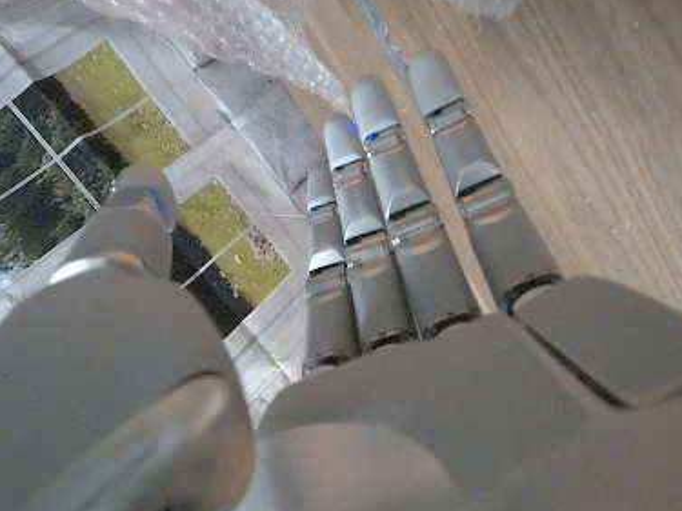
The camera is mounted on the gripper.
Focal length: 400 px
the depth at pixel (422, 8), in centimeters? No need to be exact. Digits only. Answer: 24
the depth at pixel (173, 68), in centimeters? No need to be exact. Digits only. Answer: 50
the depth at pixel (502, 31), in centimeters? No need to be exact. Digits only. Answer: 21
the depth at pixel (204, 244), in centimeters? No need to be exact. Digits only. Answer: 48
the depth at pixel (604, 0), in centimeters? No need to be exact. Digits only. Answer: 16
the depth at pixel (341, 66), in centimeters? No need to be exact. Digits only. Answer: 37
